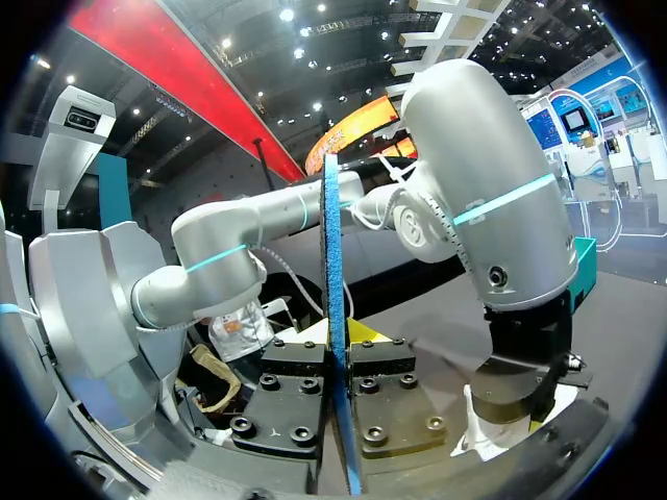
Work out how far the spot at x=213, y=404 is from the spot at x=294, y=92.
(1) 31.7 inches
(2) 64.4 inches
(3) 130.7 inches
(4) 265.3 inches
(4)
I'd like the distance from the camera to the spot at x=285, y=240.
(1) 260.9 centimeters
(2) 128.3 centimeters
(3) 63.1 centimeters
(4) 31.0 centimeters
(1)
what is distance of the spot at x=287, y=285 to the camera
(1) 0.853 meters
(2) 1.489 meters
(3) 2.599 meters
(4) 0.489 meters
(3)
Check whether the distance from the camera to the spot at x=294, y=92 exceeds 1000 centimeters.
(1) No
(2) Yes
(1)
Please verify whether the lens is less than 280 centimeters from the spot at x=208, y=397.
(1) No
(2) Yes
(2)
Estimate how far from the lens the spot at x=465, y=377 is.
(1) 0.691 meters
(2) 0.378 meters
(2)
